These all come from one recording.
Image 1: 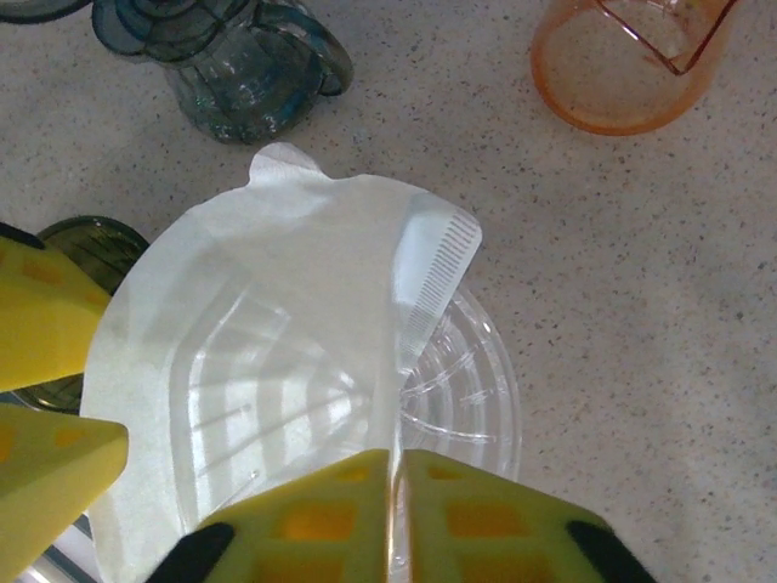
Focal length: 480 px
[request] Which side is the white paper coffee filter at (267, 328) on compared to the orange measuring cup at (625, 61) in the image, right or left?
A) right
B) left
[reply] B)
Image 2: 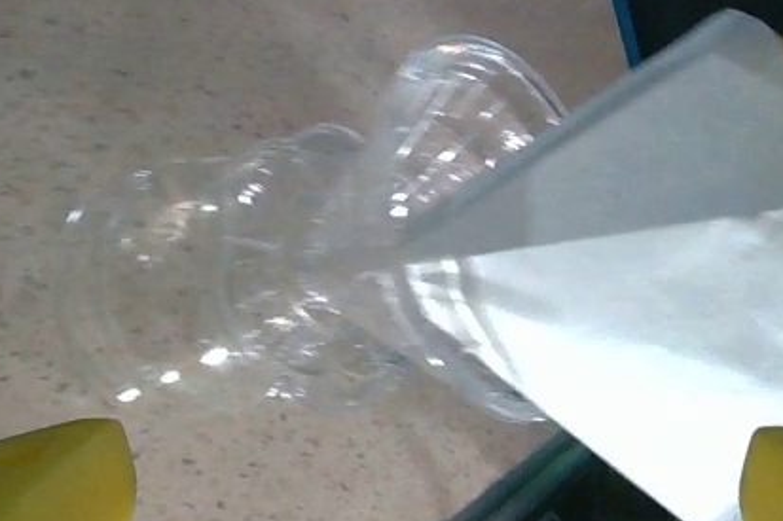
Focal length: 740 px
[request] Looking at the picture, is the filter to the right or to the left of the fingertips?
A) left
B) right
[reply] B)
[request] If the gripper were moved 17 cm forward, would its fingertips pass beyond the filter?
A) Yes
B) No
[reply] A)
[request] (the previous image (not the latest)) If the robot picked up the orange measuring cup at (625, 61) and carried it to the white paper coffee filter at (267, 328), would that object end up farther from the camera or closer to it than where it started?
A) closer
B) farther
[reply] A)
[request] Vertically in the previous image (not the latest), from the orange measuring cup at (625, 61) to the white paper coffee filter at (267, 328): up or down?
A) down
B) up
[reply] A)
